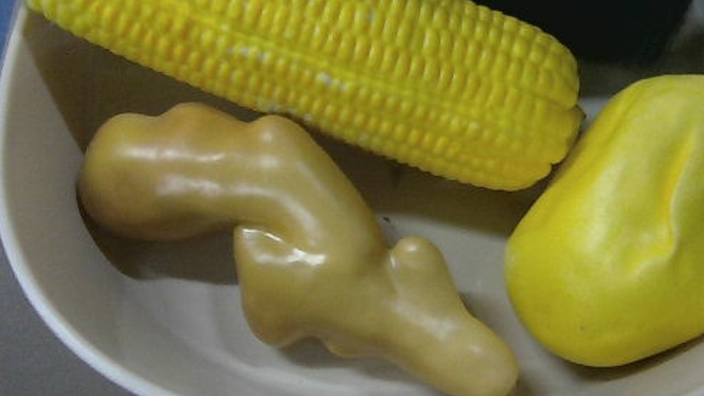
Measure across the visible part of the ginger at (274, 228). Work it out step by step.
Physical span ~ 12.8 cm
Opposite edges: (117, 116), (508, 394)
Apparent span = sqrt((508 - 117)**2 + (394 - 116)**2) = 480 px
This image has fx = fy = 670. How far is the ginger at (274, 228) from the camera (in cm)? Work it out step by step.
Depth = focal length * physical span / apparent span = 670 * 12.8 / 480 = 17.9 cm
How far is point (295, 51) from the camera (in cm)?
17.6
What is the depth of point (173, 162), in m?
0.18
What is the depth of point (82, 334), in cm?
15.7
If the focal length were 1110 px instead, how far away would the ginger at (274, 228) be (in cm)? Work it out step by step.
Depth = focal length * physical span / apparent span = 1110 * 12.8 / 480 = 29.6 cm
